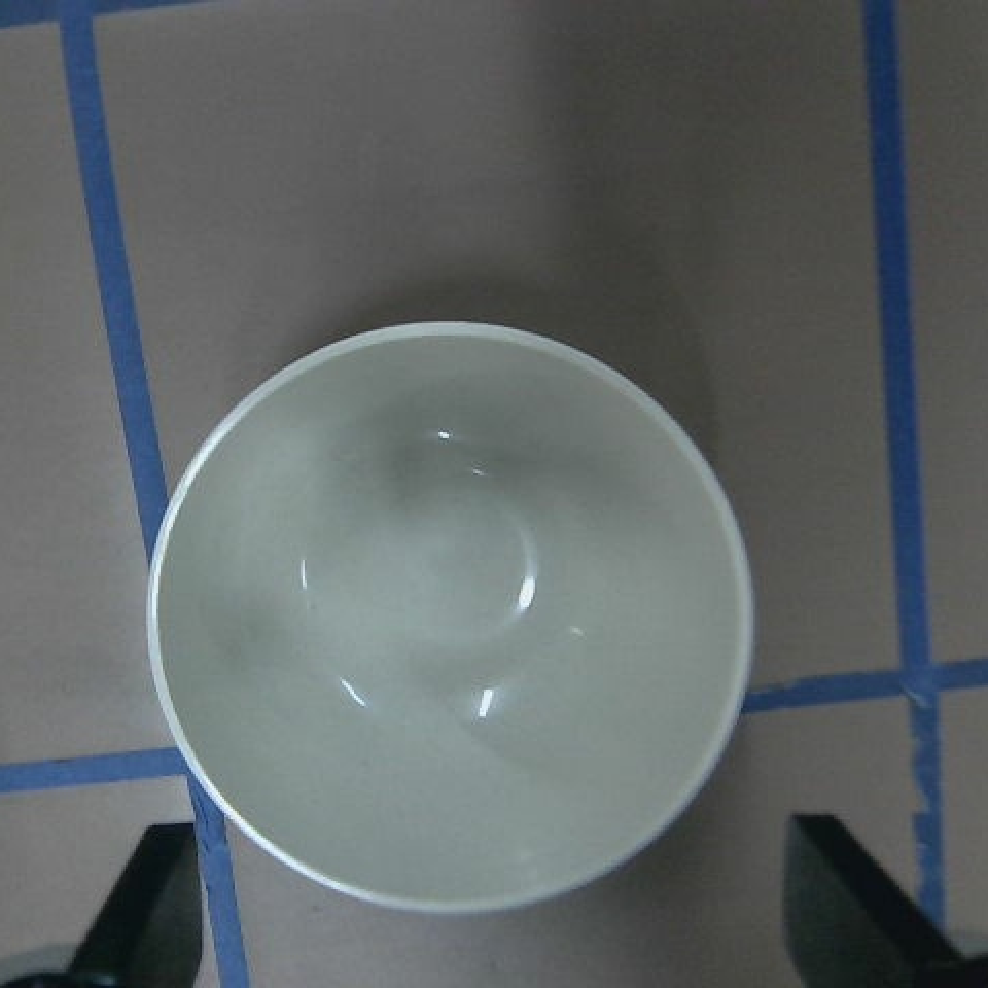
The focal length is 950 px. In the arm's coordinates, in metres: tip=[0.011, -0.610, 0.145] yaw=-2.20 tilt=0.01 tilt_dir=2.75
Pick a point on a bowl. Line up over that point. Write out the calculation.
Bowl: at (453, 597)
Spot straight below the gripper: (451, 616)
Gap right in the image: about 0.001 m
Gap up in the image: about 0.006 m
Image right, in the arm's axes = (cos(yaw), sin(yaw)) = (cos(-2.20), sin(-2.20)) = (-0.589, -0.808)
Image up, in the arm's axes = (-sin(yaw), cos(yaw)) = (0.808, -0.589)
Move = gap right * image right + gap up * image up = 0.001 * (-0.589, -0.808) + 0.006 * (0.808, -0.589) = (0.004, -0.004) m
Target = tip + move = (0.011, -0.610) + (0.004, -0.004) = (0.015, -0.614) m
Distance to move = sqrt(0.004^2 + (-0.004)^2) = 0.006 m
Lined up before moving (within 0.02 m)? 0.006 < 0.02, so yes
